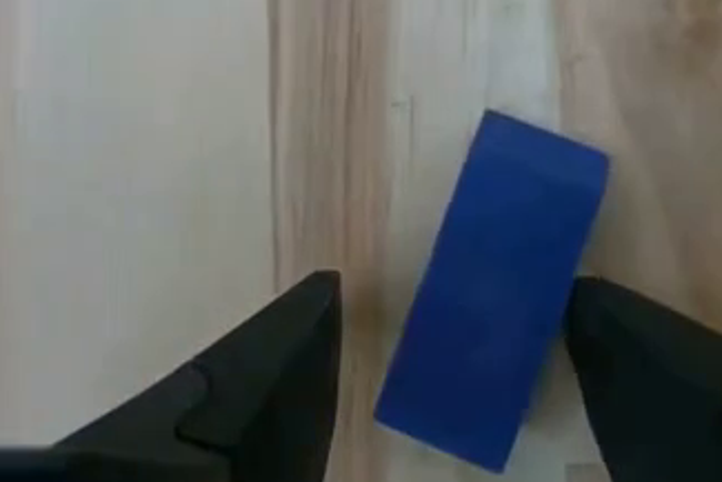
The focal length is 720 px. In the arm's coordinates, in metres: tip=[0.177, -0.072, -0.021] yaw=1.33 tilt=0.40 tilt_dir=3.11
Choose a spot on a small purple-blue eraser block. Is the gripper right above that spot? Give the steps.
Small purple-blue eraser block: pixel (492, 287)
Where the gripper would land: (458, 302)
Gap right in the image: about 0.005 m
Gap up in the image: about 0.005 m
Image right, in the arm's axes = (cos(yaw), sin(yaw)) = (cos(1.33), sin(1.33)) = (0.238, 0.971)
Image up, in the arm's axes = (-sin(yaw), cos(yaw)) = (-0.971, 0.238)
Move = gap right * image right + gap up * image up = 0.005 * (0.238, 0.971) + 0.005 * (-0.971, 0.238) = (-0.004, 0.006) m
Goal = tip + move = (0.177, -0.072) + (-0.004, 0.006) = (0.173, -0.066) m
Distance to move = sqrt((-0.004)^2 + 0.006^2) = 0.007 m
Lined up (within 0.02 m)? 0.007 < 0.02, so yes
